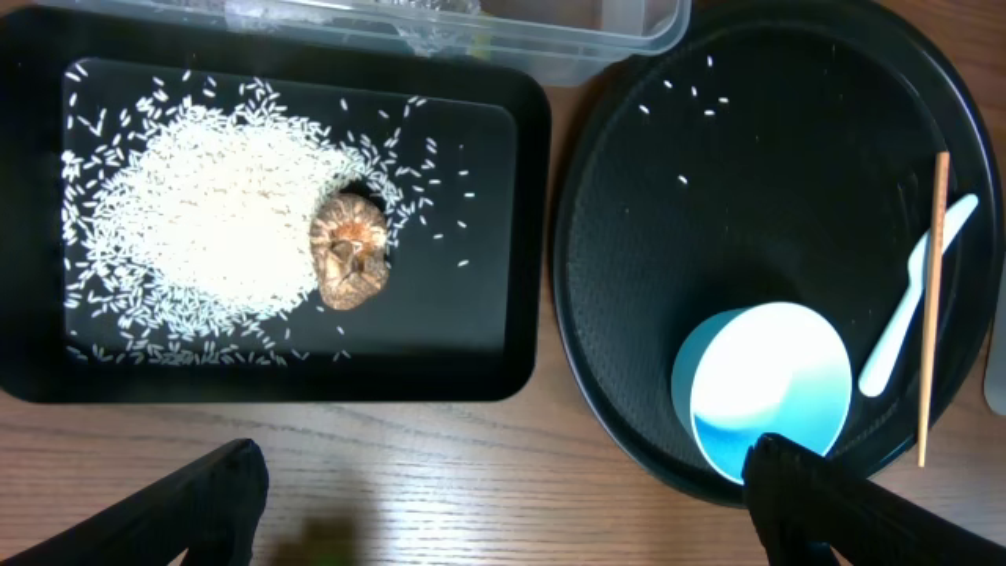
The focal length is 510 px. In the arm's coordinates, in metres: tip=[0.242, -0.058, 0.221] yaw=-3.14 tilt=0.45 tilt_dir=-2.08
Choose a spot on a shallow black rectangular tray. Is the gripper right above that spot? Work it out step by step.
Shallow black rectangular tray: pixel (442, 337)
Spot straight below the gripper: (420, 312)
Offset right in the image: about 0.014 m
Offset up in the image: about -0.016 m
Image right, in the arm's axes = (cos(yaw), sin(yaw)) = (cos(-3.14), sin(-3.14)) = (-1.000, -0.002)
Image up, in the arm's axes = (-sin(yaw), cos(yaw)) = (0.002, -1.000)
Move = offset right * image right + offset up * image up = 0.014 * (-1.000, -0.002) + (-0.016) * (0.002, -1.000) = (-0.014, 0.016) m
Goal = tip + move = (0.242, -0.058) + (-0.014, 0.016) = (0.228, -0.042) m
Distance to move = sqrt((-0.014)^2 + 0.016^2) = 0.021 m
Lined up (within 0.02 m)? 0.021 >= 0.02, so no
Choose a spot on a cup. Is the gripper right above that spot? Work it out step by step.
Cup: pixel (763, 371)
Spot straight below the gripper: (420, 312)
Offset right in the image: about 0.239 m
Offset up in the image: about -0.045 m
Image right, in the arm's axes = (cos(yaw), sin(yaw)) = (cos(-3.14), sin(-3.14)) = (-1.000, -0.002)
Image up, in the arm's axes = (-sin(yaw), cos(yaw)) = (0.002, -1.000)
Move = offset right * image right + offset up * image up = 0.239 * (-1.000, -0.002) + (-0.045) * (0.002, -1.000) = (-0.239, 0.045) m
Goal = tip + move = (0.242, -0.058) + (-0.239, 0.045) = (0.003, -0.013) m
Distance to move = sqrt((-0.239)^2 + 0.045^2) = 0.243 m
Lined up (within 0.02 m)? 0.243 >= 0.02, so no
